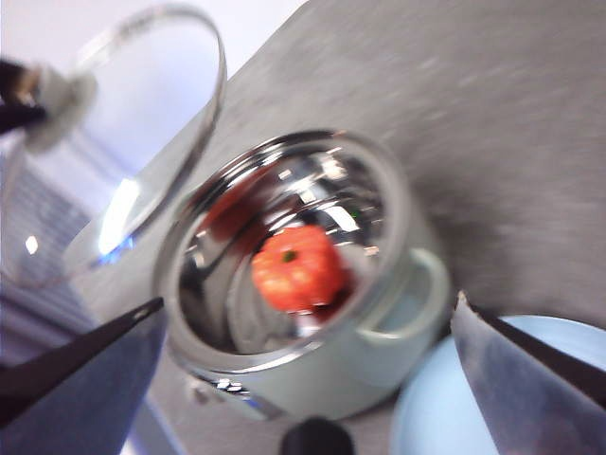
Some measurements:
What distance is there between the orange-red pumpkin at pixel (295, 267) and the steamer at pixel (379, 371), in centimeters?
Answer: Just about 10.4 centimeters.
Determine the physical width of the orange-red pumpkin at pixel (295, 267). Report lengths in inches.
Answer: About 3.0 inches.
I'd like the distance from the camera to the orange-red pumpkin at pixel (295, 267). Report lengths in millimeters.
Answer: Roughly 358 millimeters.
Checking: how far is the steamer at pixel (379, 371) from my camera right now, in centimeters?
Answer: Depth: 31.6 centimeters.
